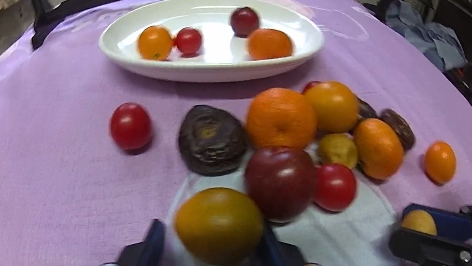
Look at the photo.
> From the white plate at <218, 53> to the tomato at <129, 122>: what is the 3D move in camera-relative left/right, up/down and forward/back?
left: 2 inches, down: 4 inches, back: 3 inches
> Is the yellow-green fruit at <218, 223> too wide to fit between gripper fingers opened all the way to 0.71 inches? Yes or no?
yes
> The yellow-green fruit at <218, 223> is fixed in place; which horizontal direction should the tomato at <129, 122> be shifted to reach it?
right
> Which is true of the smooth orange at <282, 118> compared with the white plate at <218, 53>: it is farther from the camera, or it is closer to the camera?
closer
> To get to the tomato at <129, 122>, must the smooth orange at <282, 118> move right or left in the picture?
left
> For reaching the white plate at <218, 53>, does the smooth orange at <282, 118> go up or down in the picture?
up
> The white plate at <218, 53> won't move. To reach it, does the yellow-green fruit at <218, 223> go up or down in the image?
up
